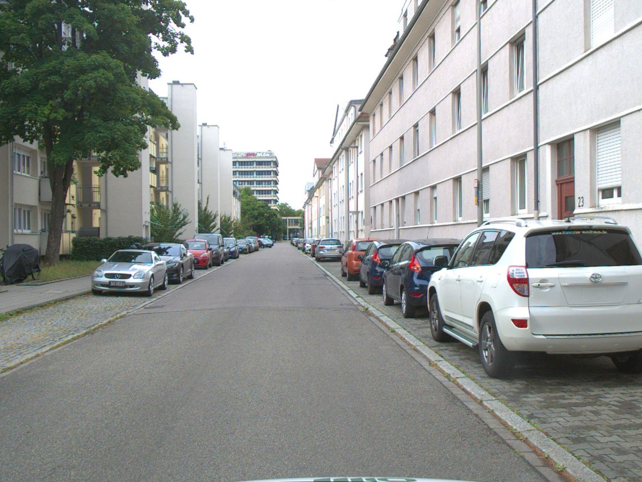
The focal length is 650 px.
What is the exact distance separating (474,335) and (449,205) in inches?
641

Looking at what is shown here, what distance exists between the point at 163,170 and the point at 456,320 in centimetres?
6407

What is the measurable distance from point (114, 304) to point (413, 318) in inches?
325

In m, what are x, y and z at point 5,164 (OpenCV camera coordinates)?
(-14.89, -3.45, 30.77)

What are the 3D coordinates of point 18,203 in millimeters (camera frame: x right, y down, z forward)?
(-14346, -1722, 30977)

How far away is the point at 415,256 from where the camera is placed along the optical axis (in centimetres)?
1256

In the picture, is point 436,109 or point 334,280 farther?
point 436,109

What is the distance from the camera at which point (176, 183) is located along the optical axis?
65.0 meters

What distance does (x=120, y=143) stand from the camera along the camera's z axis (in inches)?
1012

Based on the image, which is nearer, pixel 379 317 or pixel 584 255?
pixel 584 255

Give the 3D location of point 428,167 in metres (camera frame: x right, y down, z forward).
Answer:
(4.62, -3.00, 27.67)

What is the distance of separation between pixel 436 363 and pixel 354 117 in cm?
5326

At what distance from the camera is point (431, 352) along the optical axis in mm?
8702

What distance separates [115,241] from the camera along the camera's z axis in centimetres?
3589

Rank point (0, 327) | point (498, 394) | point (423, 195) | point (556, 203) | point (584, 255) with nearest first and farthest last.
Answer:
point (498, 394), point (584, 255), point (0, 327), point (556, 203), point (423, 195)

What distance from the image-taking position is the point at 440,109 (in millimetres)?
25250

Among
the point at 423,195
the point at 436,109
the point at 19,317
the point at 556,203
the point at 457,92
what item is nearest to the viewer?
the point at 19,317

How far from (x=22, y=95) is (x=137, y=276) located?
11.5 meters

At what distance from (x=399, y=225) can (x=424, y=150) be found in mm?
8193

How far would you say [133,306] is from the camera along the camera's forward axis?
16.7 meters

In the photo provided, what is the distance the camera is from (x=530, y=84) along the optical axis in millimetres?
16135

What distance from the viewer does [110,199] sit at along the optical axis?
4088 cm

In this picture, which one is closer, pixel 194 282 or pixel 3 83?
pixel 194 282
